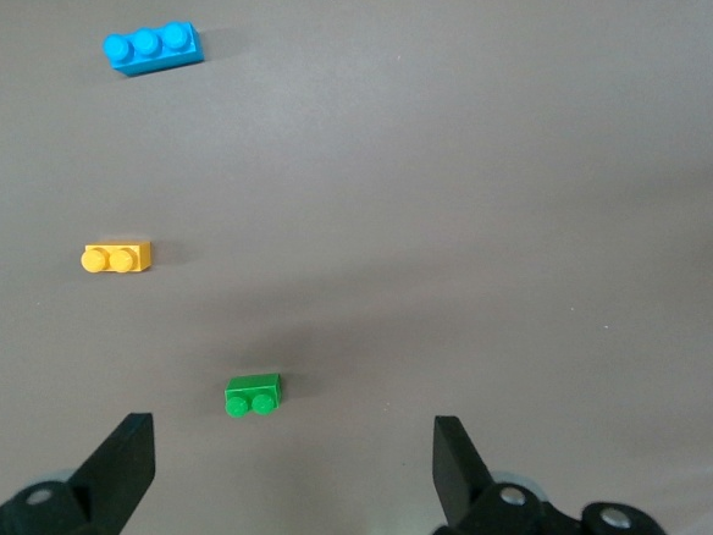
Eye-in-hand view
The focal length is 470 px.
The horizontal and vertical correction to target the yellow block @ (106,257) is 24 centimeters to the left and 2 centimeters up.
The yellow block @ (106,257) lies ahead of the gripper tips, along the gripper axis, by 37 centimeters.
